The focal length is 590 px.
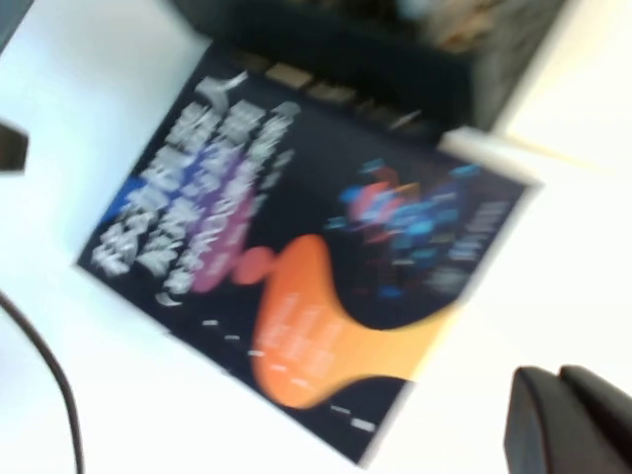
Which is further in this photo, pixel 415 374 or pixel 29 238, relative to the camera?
pixel 29 238

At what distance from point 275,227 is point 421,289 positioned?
9.9cm

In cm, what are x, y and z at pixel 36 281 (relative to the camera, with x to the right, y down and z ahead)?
(-20.3, 2.2, 44.2)

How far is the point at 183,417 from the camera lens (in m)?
0.380

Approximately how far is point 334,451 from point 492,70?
0.227 m

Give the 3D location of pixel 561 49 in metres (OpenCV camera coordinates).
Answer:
(0.154, -0.125, 0.369)

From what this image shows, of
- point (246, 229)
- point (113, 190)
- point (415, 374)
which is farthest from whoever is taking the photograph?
point (113, 190)

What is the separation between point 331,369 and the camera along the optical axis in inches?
13.41

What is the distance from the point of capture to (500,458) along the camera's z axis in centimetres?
31.6

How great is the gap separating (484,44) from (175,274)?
228 mm

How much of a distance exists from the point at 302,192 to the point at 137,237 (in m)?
0.118

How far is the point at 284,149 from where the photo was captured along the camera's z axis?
385 mm

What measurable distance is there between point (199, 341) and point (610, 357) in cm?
23.3

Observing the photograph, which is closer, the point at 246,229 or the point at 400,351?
the point at 400,351

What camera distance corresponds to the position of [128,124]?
45.8cm

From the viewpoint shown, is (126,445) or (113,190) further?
(113,190)

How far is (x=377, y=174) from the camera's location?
0.363 m

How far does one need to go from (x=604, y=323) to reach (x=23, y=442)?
375 mm

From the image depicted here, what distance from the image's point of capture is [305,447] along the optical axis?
1.152 ft

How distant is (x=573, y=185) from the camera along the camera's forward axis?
0.341 m

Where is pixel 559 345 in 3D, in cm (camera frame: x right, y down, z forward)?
(13.4, 5.0, 32.2)

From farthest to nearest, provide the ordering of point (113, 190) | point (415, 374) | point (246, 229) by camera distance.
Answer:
1. point (113, 190)
2. point (246, 229)
3. point (415, 374)

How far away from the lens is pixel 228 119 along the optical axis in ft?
1.317
